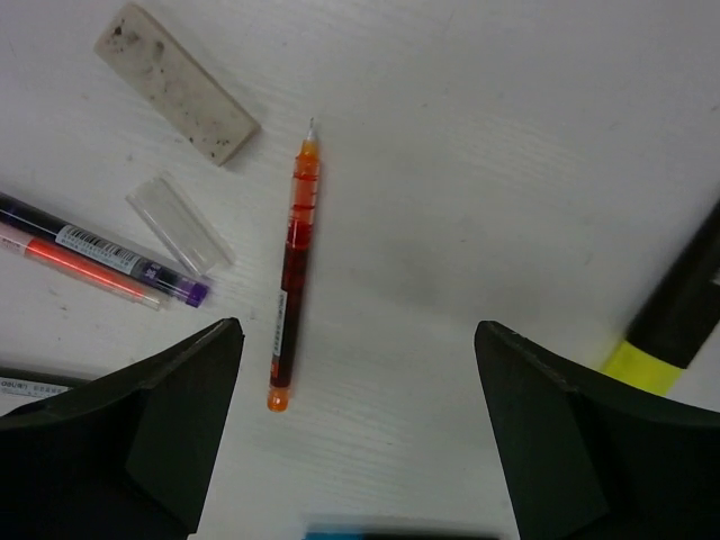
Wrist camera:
In this image, the white eraser seen at (176, 80) sits on the gripper's left.
The axial distance from the jaws to the purple pen seen at (101, 253) is 33 mm.
Along the tool axis, the red pen seen at (290, 304) sits beyond the tool tip by 23 mm.
Ignoring sideways offset, the white eraser seen at (176, 80) is ahead of the fingertips along the tool axis by 60 mm.
Measured from the fingertips, the yellow highlighter seen at (675, 315) is 126 mm away.
